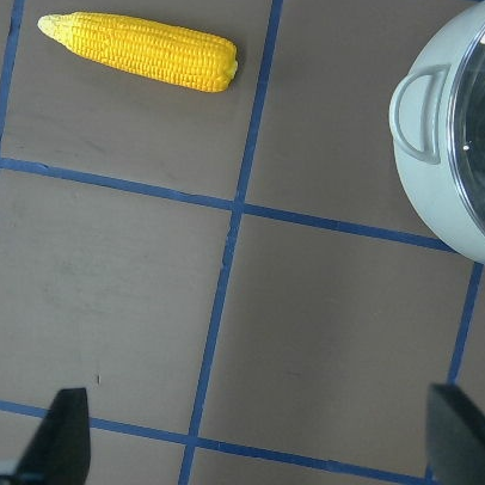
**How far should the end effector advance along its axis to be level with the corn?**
Roughly 33.7 cm.

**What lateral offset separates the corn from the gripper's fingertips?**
That's 4.0 cm to the left.

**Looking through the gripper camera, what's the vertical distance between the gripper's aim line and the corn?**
Moving 14.9 cm up aligns it.

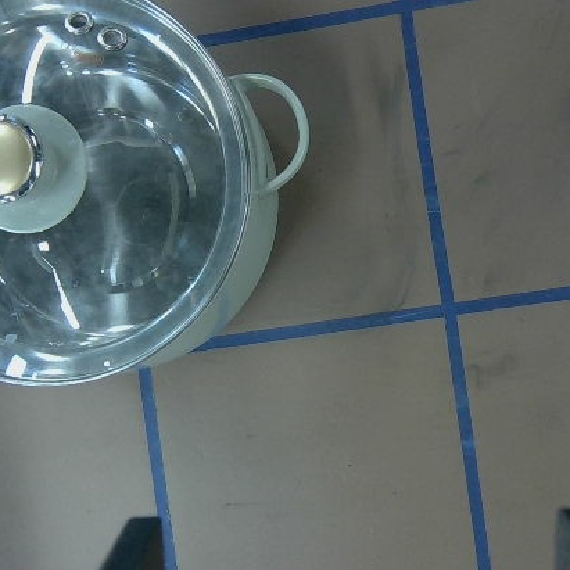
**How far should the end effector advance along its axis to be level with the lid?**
Roughly 18.6 cm.

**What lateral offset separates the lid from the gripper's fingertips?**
That's 14.4 cm to the left.

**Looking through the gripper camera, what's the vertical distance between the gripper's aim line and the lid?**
Moving 10.3 cm up aligns it.

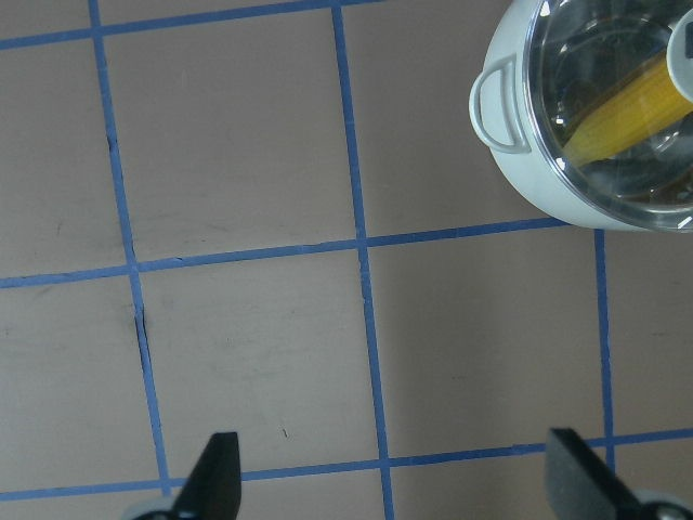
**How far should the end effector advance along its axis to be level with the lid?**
Roughly 31.7 cm.

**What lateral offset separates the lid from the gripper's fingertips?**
That's 22.4 cm to the right.

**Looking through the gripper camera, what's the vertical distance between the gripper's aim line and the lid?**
Moving 19.7 cm up aligns it.

